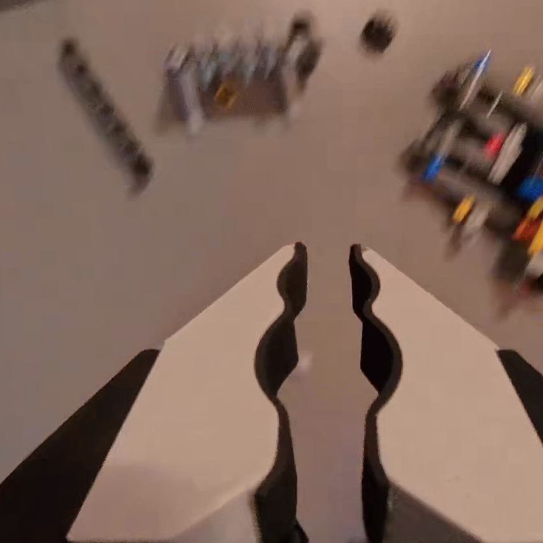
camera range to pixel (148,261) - 22.6 cm
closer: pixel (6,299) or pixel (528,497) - pixel (528,497)
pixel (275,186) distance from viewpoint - 22.7 cm
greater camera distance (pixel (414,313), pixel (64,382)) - pixel (64,382)
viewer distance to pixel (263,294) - 11.0 cm
